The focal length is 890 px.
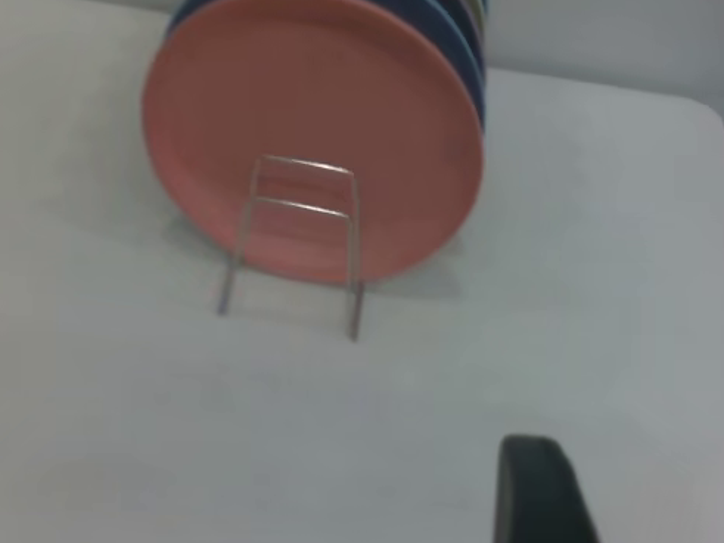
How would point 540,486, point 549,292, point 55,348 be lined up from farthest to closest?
point 549,292 > point 55,348 > point 540,486

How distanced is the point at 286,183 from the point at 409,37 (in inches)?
5.48

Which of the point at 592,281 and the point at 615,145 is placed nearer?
the point at 592,281

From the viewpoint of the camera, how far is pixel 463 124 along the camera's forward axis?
1.610ft

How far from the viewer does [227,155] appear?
1.821ft

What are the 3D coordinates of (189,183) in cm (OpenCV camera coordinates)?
(-10.8, -5.5, 56.0)

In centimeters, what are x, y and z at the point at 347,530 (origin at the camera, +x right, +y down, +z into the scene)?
(-0.8, 13.8, 47.8)

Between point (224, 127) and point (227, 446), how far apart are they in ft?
0.616

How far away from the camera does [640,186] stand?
69.3 centimetres

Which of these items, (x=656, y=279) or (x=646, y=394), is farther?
(x=656, y=279)

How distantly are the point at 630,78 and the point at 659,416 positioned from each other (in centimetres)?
32.9

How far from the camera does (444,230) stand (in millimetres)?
541

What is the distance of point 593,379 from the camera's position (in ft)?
1.854

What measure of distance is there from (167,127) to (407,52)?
0.528 feet

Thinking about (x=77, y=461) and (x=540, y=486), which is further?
(x=77, y=461)

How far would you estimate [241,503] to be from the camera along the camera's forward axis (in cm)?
48.0

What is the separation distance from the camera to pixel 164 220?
608 millimetres

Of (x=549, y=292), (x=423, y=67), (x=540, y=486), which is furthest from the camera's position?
(x=549, y=292)

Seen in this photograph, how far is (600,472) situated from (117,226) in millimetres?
344

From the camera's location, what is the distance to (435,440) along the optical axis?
1.710ft

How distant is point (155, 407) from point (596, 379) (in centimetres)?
27.0

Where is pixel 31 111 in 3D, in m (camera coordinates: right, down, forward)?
(-0.245, -0.119, 0.663)

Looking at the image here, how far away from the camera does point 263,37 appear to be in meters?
0.478
